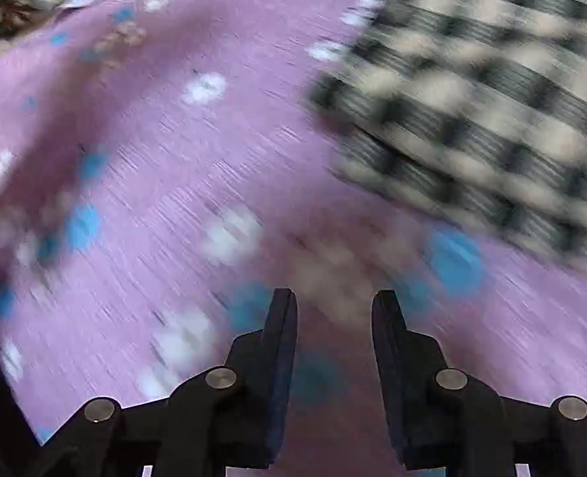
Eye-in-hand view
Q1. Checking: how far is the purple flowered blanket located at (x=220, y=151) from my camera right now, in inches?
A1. 8.1 in

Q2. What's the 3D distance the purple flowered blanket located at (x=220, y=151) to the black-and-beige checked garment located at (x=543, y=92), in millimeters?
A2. 154 mm

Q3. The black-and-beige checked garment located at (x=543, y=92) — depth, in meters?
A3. 0.110 m

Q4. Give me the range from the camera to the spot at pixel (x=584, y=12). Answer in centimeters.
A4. 11.5 cm

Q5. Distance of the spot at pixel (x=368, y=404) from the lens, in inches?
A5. 5.3 in

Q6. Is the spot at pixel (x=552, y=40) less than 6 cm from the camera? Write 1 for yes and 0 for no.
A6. 0

